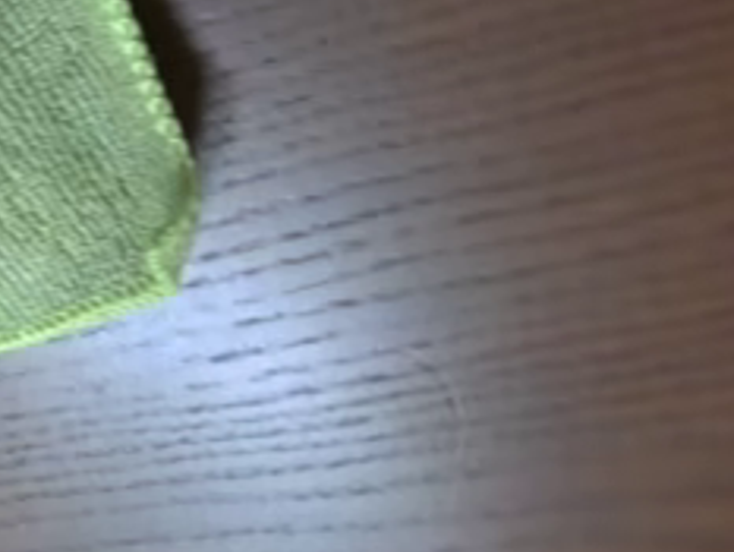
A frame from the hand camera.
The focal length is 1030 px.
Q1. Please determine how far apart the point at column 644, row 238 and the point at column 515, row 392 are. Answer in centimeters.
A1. Around 3.5cm.

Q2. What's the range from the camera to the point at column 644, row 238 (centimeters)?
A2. Around 17.4cm.

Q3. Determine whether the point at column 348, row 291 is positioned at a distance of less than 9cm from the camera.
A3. No.

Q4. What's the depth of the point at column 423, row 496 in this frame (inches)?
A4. Around 7.9in.

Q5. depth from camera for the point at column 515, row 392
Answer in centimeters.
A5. Around 18.9cm.

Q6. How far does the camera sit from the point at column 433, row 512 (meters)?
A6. Around 0.204m.

